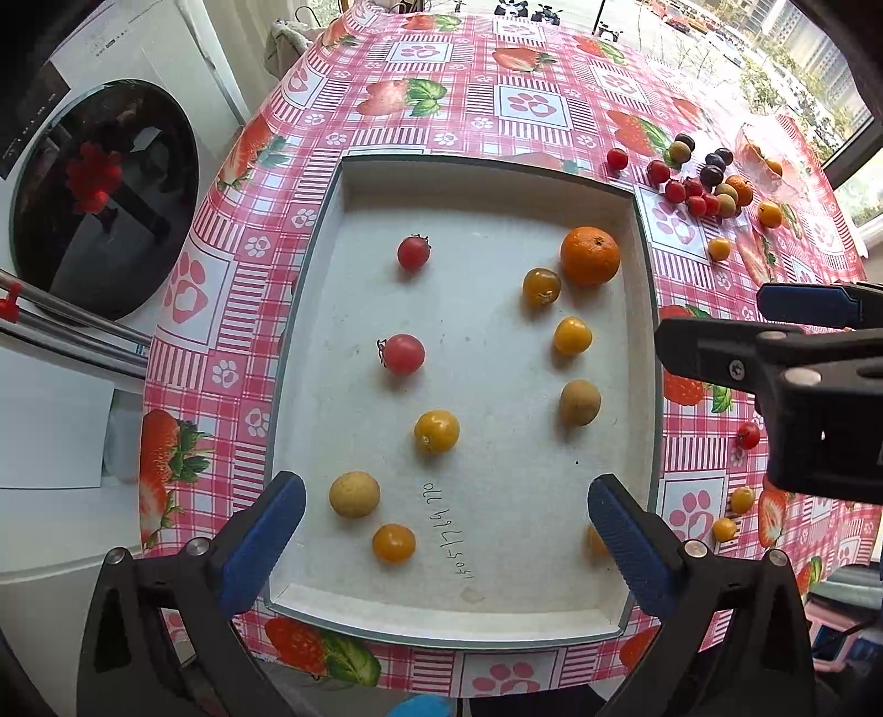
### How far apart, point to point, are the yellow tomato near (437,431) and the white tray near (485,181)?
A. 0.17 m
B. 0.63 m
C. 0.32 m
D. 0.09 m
A.

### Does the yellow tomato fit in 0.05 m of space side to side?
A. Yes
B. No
A.

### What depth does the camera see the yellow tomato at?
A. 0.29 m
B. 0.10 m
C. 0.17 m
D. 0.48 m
C.

